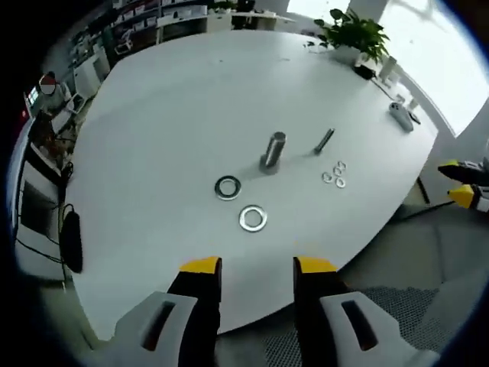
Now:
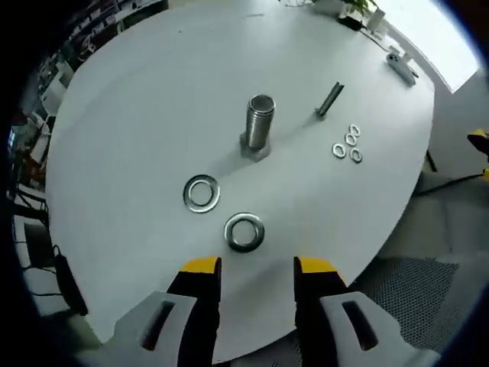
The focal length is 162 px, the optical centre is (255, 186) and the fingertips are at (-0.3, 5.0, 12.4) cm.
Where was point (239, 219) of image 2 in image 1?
[251, 209]
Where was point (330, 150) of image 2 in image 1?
[321, 176]
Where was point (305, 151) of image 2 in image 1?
[302, 174]
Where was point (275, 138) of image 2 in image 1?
[282, 161]
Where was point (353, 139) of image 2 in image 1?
[340, 171]
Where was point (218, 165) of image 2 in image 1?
[242, 172]
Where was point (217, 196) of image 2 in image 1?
[239, 191]
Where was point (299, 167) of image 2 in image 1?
[297, 184]
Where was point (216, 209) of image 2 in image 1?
[237, 200]
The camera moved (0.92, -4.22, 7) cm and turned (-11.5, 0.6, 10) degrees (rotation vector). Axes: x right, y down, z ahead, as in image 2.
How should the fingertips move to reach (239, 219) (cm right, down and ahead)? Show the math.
In image 1: (251, 209)
Lens distortion: small
Without the rotation = (251, 209) rotated by (11.5, -0.6, -10) degrees = (251, 177)
Disparity in y = 177 - 219 = -42 px
Pixels from centre = 177 - 186 = -9 px
Depth = (focal length × move down - pixels from centre × move ahead) / disparity = (162 × (-4.22) - (-9) × 7) / (-42) = (-683.64 - (-63)) / (-42) = -620.64 / (-42) = 14.8 cm
Right of the camera = (x - centre x) × depth / focal length = (239 - 255) × 14.8 / 162 = -1.5 cm
Down from the camera = (y - centre y) × depth / focal length = (219 - 186) × 14.8 / 162 = 3.0 cm
Offset = (right, down, depth) - fingertips = (-1.5, 3.0, 14.8) - (-0.3, 5.0, 12.4) = (-1.2, -2.0, 2.4) cm
Between the fingers? no
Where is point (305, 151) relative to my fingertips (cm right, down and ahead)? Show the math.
In image 1: (302, 174)
Lens distortion: small
Without the rotation = (302, 174) rotated by (11.5, -0.6, -10) degrees = (296, 132)
Disparity in y = 132 - 151 = -19 px
Pixels from centre = 132 - 186 = -54 px
Depth = (focal length × move down - pixels from centre × move ahead) / disparity = (162 × (-4.22) - (-54) × 7) / (-19) = (-683.64 - (-378)) / (-19) = -305.64 / (-19) = 16.1 cm
Right of the camera ≈ 5.2 cm
Down from the camera ≈ -3.7 cm
Offset = (right, down, depth) - fingertips = (5.2, -3.7, 16.1) - (-0.3, 5.0, 12.4) = (5.5, -8.7, 3.7) cm
Between the fingers? no
